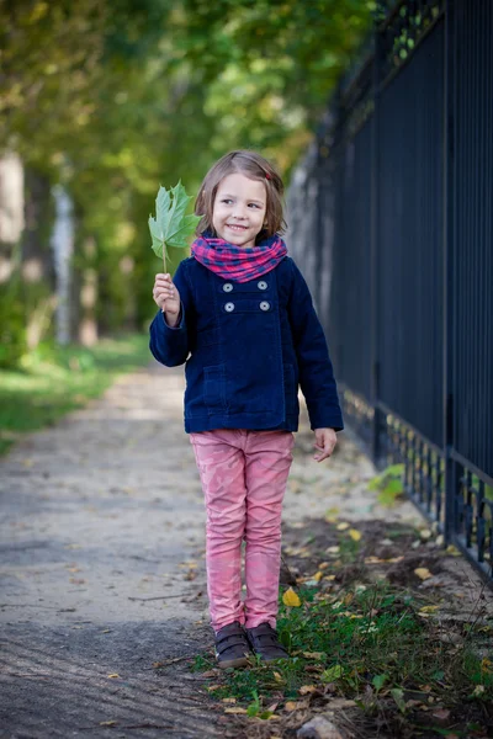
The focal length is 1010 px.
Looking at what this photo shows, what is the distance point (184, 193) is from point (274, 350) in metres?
0.64

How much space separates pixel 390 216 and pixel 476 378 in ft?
8.30

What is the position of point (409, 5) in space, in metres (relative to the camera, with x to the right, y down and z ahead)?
(0.99, -2.20, 6.14)

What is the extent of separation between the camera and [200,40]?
10070 millimetres

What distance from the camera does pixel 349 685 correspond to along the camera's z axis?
3.21 metres

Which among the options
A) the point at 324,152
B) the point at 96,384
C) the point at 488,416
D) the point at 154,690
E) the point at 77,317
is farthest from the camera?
the point at 77,317

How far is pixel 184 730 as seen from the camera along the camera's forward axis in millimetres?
3006

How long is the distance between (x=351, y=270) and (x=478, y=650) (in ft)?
18.3

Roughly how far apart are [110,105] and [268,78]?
2881 millimetres

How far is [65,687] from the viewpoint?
3.38m

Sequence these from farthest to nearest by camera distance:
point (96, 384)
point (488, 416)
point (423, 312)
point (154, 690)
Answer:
point (96, 384) > point (423, 312) > point (488, 416) > point (154, 690)

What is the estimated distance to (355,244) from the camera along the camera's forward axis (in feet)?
27.9

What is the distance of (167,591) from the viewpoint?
4582mm

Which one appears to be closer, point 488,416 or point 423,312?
point 488,416

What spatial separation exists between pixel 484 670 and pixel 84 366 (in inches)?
613

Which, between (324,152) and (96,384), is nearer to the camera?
(324,152)

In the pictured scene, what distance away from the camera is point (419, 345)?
19.0ft

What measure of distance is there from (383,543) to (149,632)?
168 centimetres

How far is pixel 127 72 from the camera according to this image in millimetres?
17234

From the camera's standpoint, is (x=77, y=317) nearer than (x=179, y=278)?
No

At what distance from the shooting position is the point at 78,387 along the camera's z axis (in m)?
15.0

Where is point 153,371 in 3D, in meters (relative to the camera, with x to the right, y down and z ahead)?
(-1.83, 0.04, 19.95)

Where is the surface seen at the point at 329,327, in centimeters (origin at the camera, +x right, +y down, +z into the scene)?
(89, -45, 1083)
